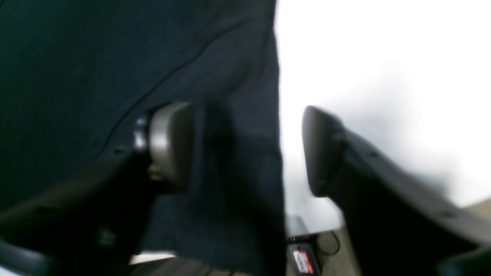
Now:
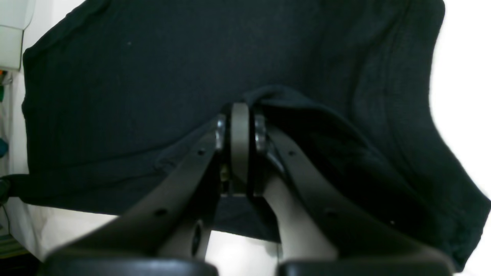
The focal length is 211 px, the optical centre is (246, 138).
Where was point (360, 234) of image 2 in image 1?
on the gripper
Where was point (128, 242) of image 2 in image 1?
on the gripper
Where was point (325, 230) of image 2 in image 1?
on the gripper
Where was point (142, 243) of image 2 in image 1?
on the gripper
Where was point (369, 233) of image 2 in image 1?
on the gripper
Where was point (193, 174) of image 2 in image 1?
on the gripper
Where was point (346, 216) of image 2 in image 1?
on the gripper
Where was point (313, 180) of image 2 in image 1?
on the gripper
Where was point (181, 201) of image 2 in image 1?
on the gripper
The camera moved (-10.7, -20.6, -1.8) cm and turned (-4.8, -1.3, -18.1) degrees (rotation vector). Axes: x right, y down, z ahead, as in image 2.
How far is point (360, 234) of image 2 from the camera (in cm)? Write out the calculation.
In image 1: it moves with the camera, so can't triangulate
Depth ≈ 5.0 cm
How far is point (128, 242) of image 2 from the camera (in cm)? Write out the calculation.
In image 1: it moves with the camera, so can't triangulate
Depth ≈ 4.7 cm
